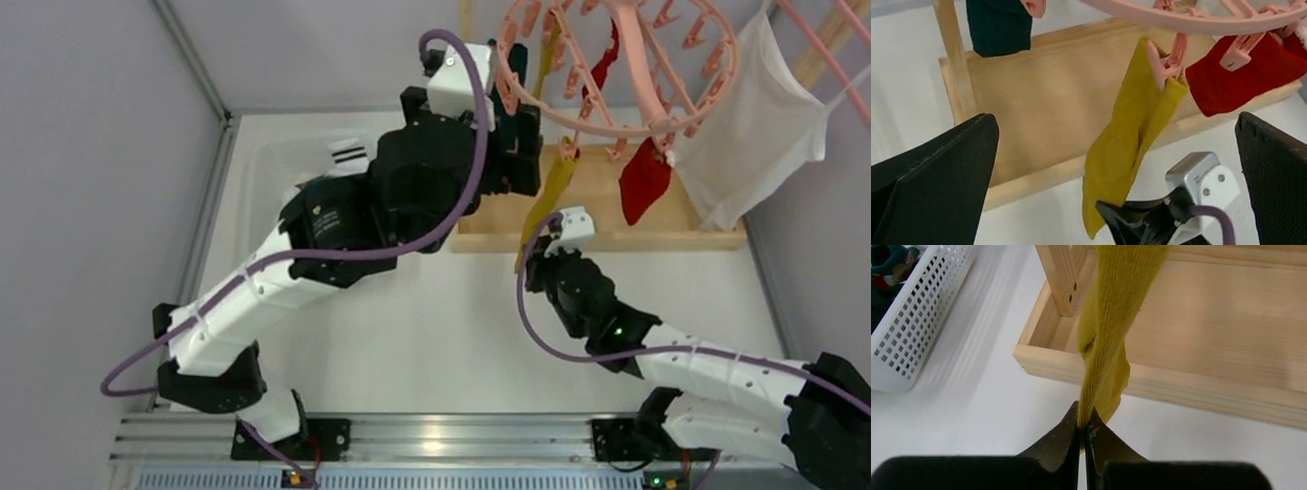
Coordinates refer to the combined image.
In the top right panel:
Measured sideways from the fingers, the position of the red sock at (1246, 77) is 10 centimetres to the right.
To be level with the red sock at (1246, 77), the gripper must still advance 12 centimetres.
